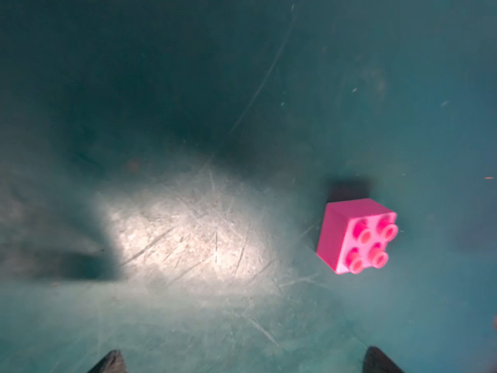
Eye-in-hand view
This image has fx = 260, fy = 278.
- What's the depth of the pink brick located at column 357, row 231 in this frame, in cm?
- about 13.1 centimeters
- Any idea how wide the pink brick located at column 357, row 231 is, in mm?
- about 35 millimeters
